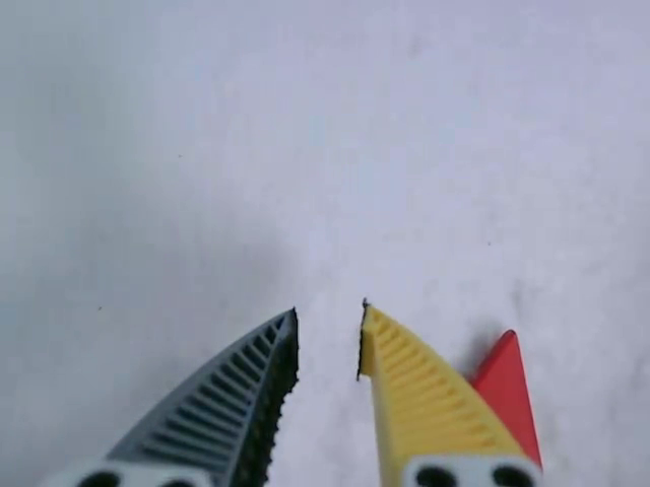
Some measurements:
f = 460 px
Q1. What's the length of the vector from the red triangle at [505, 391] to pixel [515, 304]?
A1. 3.3 cm

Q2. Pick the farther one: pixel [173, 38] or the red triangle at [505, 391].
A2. pixel [173, 38]

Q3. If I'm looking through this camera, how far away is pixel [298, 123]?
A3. 18.5 cm

